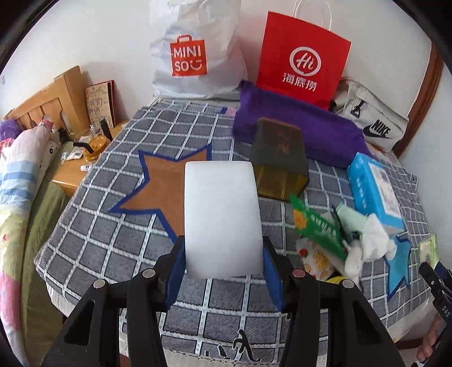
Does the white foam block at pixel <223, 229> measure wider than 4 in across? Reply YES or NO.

NO

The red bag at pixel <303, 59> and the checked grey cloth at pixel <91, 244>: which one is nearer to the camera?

the checked grey cloth

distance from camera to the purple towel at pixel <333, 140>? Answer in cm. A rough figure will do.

36 cm

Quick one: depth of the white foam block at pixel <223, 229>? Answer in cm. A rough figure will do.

10 cm

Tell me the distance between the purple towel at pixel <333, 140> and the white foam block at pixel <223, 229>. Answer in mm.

406 mm

